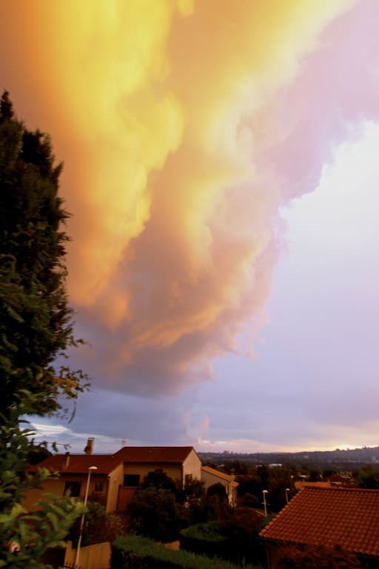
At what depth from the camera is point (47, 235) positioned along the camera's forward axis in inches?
262

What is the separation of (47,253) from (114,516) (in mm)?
34655

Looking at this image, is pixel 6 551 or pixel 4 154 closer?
pixel 6 551

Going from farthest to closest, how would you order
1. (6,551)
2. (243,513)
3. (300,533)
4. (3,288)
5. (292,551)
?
(243,513) → (300,533) → (292,551) → (3,288) → (6,551)

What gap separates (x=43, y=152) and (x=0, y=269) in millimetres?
3896

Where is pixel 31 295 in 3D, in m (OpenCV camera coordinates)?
(-2.56, 0.19, 5.34)

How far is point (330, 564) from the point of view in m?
11.7

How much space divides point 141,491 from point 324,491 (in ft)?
56.9

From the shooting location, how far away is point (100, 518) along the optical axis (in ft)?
76.9

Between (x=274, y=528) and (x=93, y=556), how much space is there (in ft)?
38.5

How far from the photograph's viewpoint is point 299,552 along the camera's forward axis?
518 inches

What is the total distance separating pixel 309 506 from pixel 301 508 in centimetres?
51

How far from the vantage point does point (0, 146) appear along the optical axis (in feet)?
19.3

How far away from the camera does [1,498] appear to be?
3092 millimetres

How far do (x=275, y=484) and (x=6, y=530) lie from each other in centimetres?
6266

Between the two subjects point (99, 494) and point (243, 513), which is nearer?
point (243, 513)

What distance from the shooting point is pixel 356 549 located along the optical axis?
14.7 m

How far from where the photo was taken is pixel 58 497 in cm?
286

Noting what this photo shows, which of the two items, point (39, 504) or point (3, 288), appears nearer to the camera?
point (39, 504)

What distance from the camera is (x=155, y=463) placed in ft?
135

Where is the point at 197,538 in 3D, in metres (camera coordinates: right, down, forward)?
(0.54, 17.75, 22.95)

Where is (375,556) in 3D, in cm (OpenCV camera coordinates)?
(797, 1165, 1408)

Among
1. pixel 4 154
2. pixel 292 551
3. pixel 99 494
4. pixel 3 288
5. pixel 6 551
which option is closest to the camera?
pixel 6 551
